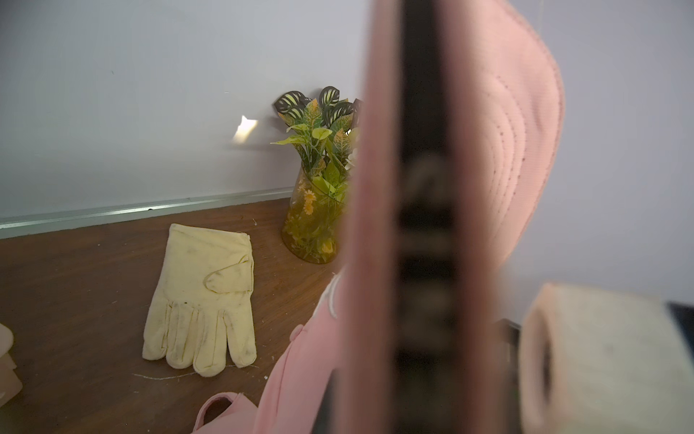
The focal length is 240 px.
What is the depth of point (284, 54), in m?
0.421
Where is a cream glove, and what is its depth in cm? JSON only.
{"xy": [198, 317], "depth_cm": 34.3}
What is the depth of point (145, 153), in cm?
38.6
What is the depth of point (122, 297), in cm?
32.7
